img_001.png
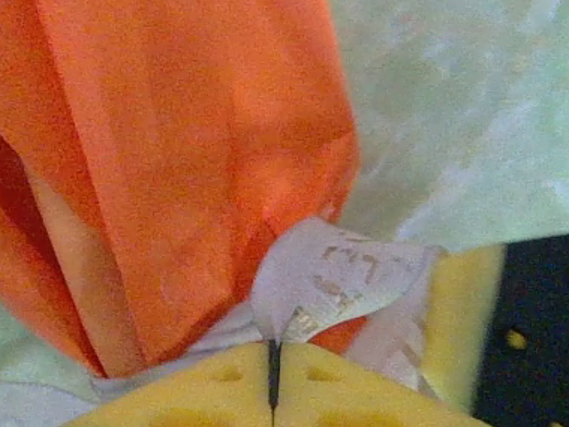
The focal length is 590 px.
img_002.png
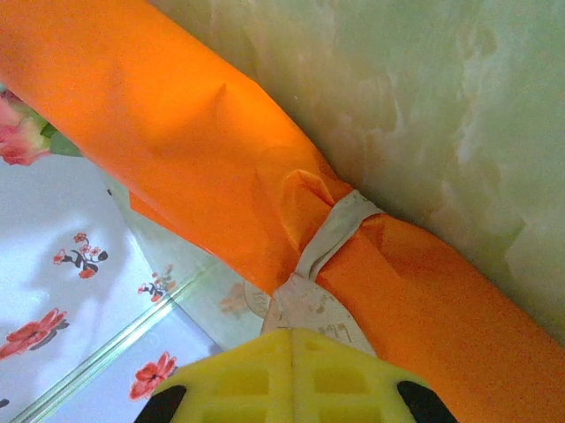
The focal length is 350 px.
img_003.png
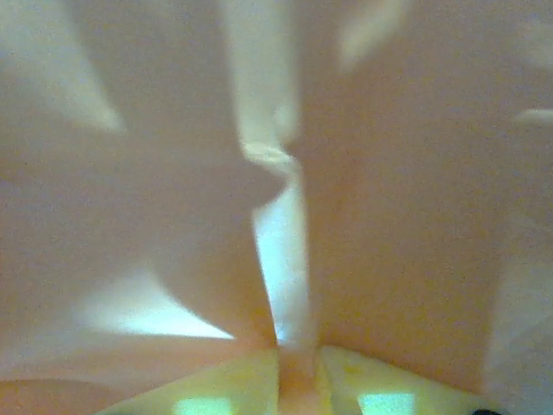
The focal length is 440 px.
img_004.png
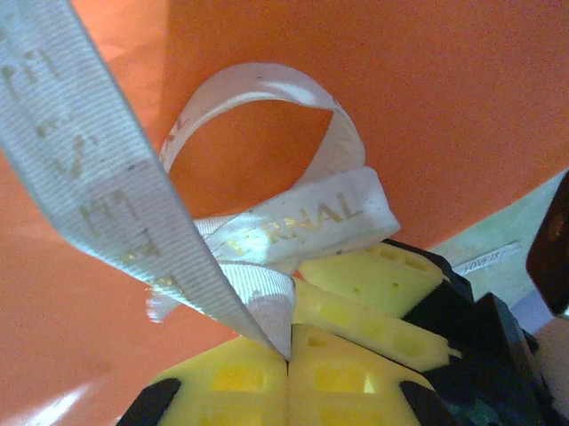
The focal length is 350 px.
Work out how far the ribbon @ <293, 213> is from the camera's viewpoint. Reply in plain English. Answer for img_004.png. The photo places the ribbon @ <293, 213> at a depth of 13.6cm.
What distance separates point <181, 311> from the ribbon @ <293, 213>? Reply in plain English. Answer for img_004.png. The Euclidean distance from point <181, 311> to the ribbon @ <293, 213> measures 8.9cm.
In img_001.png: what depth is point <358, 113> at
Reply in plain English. The scene depth at point <358, 113> is 18.6cm.
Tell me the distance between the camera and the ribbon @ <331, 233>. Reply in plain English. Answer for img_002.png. Along the camera's viewing axis, the ribbon @ <331, 233> is 12.4cm out.
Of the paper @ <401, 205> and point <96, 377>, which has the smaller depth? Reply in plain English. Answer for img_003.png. Looking at the paper @ <401, 205> and point <96, 377>, the camera sits closer to the paper @ <401, 205>.
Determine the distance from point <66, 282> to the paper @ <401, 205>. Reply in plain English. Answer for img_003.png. Point <66, 282> and the paper @ <401, 205> sit about 7.3cm from each other.
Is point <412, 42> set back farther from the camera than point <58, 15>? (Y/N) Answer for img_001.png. Y
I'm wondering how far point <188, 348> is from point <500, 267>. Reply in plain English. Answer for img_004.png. A string stretched from point <500, 267> to point <188, 348> would measure 36.6cm.
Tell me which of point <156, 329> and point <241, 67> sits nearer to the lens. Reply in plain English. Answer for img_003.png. In the depth comparison of point <156, 329> and point <241, 67>, the closer one is point <241, 67>.
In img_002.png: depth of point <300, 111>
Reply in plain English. The distance from the camera to point <300, 111> is 15.1cm.
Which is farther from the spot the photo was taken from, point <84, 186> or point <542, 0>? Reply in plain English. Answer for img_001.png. Between point <542, 0> and point <84, 186>, the one that lies farther from the camera is point <542, 0>.
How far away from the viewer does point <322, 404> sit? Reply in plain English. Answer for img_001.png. Measured from the camera, point <322, 404> is 7.4cm away.
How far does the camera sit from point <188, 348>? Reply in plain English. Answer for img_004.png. From where the picture was taken, point <188, 348> is about 20.4cm away.
